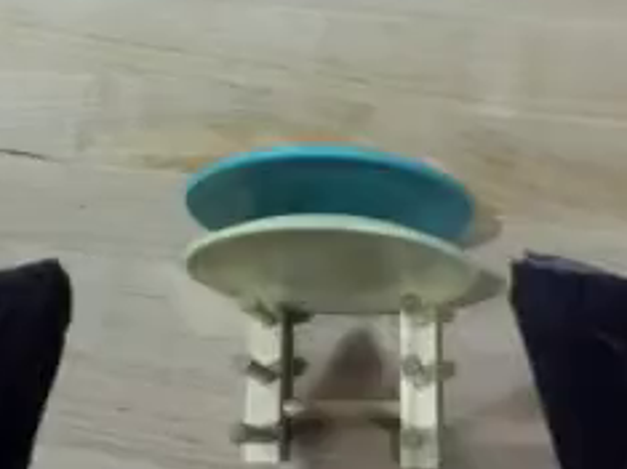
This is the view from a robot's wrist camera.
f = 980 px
front-most of the teal plate at (326,185), the rack at (337,387): The teal plate.
the cream plate at (337,259) depth from viewpoint: 36.0 centimeters.
measured distance the teal plate at (326,185) to the rack at (337,387): 12.9 centimeters.
